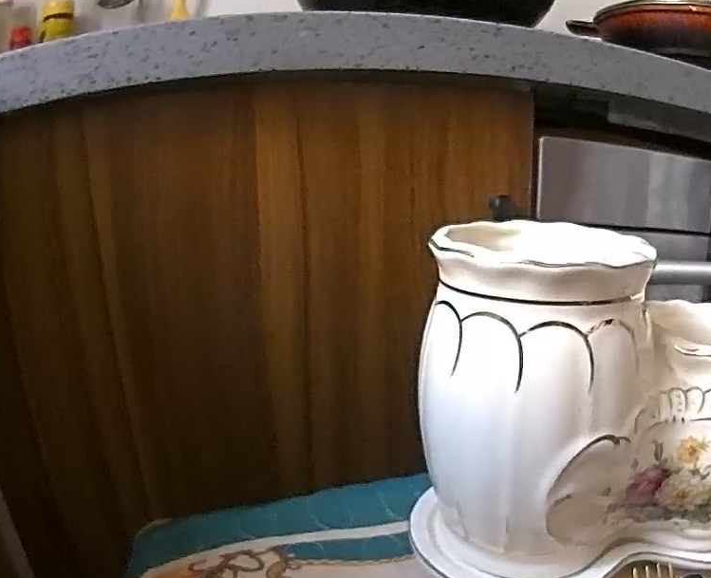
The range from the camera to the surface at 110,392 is 42.0cm.
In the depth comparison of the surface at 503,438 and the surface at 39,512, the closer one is the surface at 503,438.
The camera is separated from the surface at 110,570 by 44.8cm.
